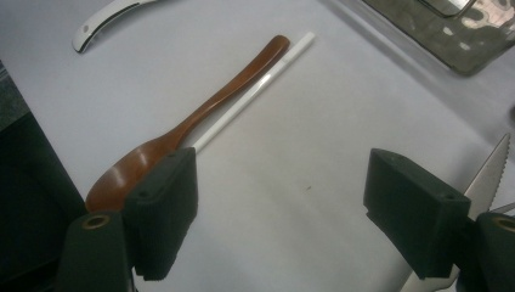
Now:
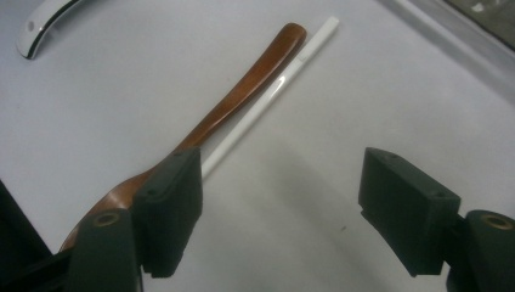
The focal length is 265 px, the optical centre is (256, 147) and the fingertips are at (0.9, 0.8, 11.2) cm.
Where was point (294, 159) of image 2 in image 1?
[275, 135]
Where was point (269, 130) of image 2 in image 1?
[256, 112]
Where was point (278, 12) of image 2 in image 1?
[270, 27]
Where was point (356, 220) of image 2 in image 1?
[319, 183]
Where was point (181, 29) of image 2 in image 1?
[197, 36]
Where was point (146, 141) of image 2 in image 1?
[162, 115]
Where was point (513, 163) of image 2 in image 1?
[441, 144]
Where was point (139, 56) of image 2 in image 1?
[163, 55]
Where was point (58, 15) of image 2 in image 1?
[107, 21]
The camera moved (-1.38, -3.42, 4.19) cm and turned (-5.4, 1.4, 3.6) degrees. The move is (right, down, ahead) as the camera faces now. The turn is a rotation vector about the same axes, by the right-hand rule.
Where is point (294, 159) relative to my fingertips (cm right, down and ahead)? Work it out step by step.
In image 1: (275, 135)
Lens distortion: small
With the camera's turn undone = (275, 135) rotated by (5.4, -1.4, -3.6) degrees = (267, 109)
Disparity in y = 109 - 159 = -50 px
Pixels from centre = 109 - 147 = -38 px
Depth = (focal length · move down - pixels from centre · move ahead) / disparity = (265 · (-3.42) - (-38) · 4.19) / (-50) = (-906.3 - (-159.22)) / (-50) = -747.08 / (-50) = 14.9 cm
Right of the camera = (x - centre x) · depth / focal length = (294 - 256) · 14.9 / 265 = 2.1 cm
Down from the camera = (y - centre y) · depth / focal length = (159 - 147) · 14.9 / 265 = 0.7 cm
Offset = (right, down, depth) - fingertips = (2.1, 0.7, 14.9) - (0.9, 0.8, 11.2) = (1.2, -0.1, 3.7) cm
Between the fingers? no
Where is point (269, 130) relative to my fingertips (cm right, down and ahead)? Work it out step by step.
In image 1: (256, 112)
Lens distortion: small
With the camera's turn undone = (256, 112) rotated by (5.4, -1.4, -3.6) degrees = (246, 86)
Disparity in y = 86 - 130 = -44 px
Pixels from centre = 86 - 147 = -61 px
Depth = (focal length · move down - pixels from centre · move ahead) / disparity = (265 · (-3.42) - (-61) · 4.19) / (-44) = (-906.3 - (-255.59)) / (-44) = -650.71 / (-44) = 14.8 cm
Right of the camera = (x - centre x) · depth / focal length = (269 - 256) · 14.8 / 265 = 0.7 cm
Down from the camera = (y - centre y) · depth / focal length = (130 - 147) · 14.8 / 265 = -0.9 cm
Offset = (right, down, depth) - fingertips = (0.7, -0.9, 14.8) - (0.9, 0.8, 11.2) = (-0.2, -1.7, 3.6) cm
Between the fingers? no
